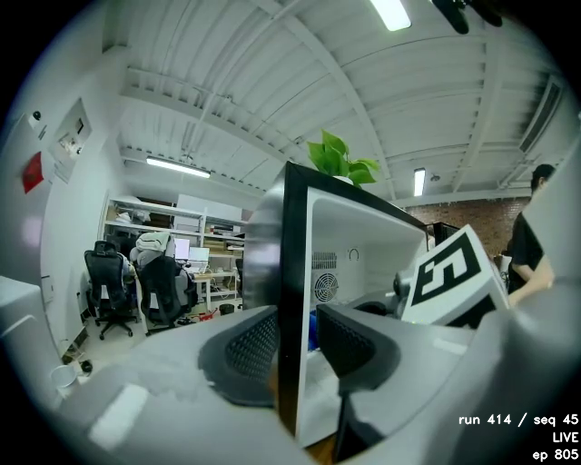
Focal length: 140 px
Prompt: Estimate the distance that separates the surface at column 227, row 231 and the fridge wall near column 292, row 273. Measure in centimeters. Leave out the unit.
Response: 346.9

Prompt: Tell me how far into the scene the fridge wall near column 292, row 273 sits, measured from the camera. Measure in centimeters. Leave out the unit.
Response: 10.8

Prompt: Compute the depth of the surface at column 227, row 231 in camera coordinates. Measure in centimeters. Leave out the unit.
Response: 314.9

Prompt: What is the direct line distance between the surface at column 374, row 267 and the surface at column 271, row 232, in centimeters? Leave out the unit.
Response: 41.3

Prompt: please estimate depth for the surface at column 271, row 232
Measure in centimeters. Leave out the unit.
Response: 13.6

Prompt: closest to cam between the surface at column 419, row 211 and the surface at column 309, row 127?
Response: surface at column 309, row 127

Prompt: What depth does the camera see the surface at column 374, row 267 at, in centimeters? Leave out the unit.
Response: 41.4

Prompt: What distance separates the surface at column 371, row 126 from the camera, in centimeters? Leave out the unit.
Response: 136.4

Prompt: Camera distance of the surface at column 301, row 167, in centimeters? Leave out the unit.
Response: 12.1

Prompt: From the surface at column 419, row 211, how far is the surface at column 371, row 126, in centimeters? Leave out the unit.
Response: 286.7

